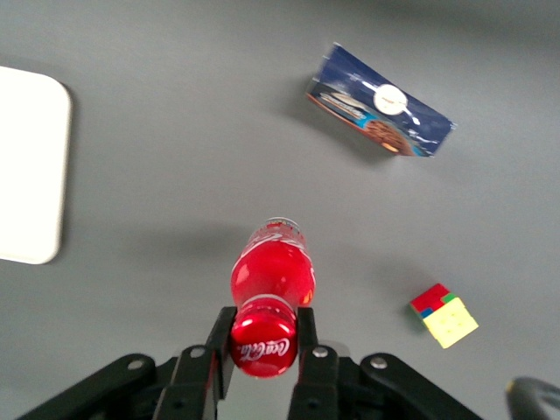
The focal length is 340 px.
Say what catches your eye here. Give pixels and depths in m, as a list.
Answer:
- coke bottle [272,278]: 0.178 m
- colour cube [445,315]: 0.463 m
- dark blue box [381,101]: 0.349 m
- pale pink tray [26,166]: 0.474 m

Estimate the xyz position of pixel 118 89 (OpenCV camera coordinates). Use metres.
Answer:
(-0.229, -0.167, 0.462)

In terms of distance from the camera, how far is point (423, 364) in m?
0.538

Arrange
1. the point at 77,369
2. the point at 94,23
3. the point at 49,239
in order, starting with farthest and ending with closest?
the point at 77,369 → the point at 49,239 → the point at 94,23

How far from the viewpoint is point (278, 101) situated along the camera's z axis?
1.536 ft

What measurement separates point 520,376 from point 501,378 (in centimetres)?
2.9

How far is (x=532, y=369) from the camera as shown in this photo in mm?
542

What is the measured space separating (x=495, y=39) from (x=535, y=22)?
56mm

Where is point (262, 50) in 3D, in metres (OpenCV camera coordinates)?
(-0.029, -0.218, 0.457)

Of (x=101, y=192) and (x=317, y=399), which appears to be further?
(x=101, y=192)

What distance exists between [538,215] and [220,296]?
49.4cm

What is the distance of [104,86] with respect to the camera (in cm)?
46.1

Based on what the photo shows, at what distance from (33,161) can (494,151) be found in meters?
0.661

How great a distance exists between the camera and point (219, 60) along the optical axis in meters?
0.458

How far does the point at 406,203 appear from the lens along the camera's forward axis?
49.5 centimetres

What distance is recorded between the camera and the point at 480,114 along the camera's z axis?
47.6 centimetres

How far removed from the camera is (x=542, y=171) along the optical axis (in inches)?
19.30

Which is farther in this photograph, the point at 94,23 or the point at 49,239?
the point at 49,239
